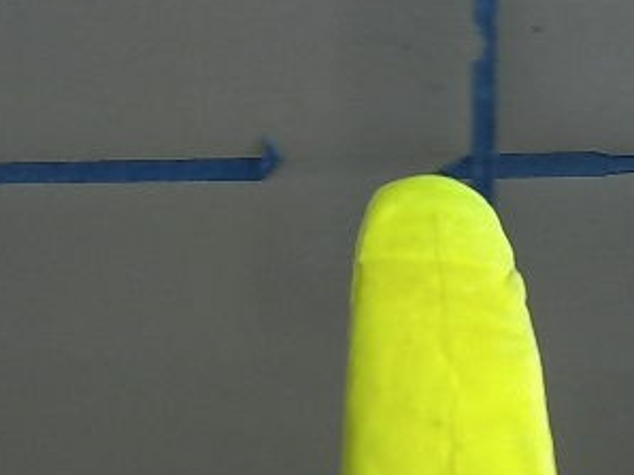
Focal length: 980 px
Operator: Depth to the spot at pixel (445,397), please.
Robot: Somewhere near 0.128 m.
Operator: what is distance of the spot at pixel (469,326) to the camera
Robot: About 0.135 m from the camera.
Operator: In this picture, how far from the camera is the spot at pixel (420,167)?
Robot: 0.401 m, roughly.
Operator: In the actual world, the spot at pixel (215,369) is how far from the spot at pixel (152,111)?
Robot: Looks like 0.120 m.
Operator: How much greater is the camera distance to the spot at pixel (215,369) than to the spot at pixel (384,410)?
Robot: Looks like 0.279 m.
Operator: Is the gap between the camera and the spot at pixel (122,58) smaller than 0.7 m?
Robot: yes
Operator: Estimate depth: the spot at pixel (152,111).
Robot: Its depth is about 0.443 m.
